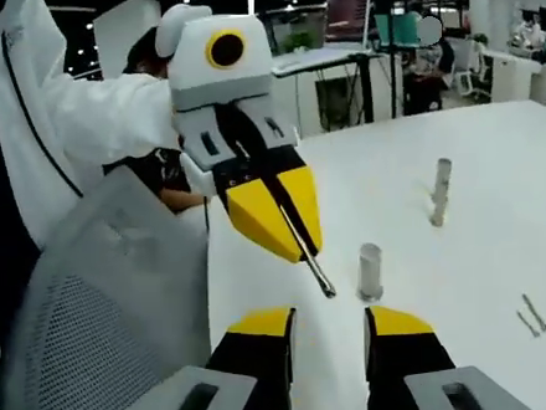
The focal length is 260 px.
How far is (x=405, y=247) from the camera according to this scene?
27.7 centimetres

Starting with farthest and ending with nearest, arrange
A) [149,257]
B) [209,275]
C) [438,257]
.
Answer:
[209,275]
[149,257]
[438,257]

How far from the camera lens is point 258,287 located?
11.34 inches

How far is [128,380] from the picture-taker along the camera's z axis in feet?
0.548

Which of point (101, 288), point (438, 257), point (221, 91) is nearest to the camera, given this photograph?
point (221, 91)

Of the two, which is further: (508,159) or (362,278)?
(508,159)

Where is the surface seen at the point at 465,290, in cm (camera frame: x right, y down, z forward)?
(19.1, 9.1, 20.5)

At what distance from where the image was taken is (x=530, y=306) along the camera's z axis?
0.502ft

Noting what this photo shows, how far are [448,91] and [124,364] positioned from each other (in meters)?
2.668

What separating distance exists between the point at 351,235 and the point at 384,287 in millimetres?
90

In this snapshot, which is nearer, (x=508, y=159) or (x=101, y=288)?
(x=101, y=288)

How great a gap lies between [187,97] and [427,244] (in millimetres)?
290

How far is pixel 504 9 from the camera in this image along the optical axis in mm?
2495

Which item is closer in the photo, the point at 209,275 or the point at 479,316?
the point at 479,316

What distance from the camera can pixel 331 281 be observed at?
0.271 metres

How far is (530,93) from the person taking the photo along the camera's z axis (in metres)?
1.937

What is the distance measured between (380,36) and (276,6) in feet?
12.111

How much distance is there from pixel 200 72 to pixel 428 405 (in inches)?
7.64

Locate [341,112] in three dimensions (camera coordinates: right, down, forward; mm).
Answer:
(565, -780, 2068)

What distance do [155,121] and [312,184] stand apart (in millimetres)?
211

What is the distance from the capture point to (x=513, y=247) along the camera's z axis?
8.48 inches

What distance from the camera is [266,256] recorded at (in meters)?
0.325

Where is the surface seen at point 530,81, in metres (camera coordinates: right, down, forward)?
(3.096, -1.527, 1.775)
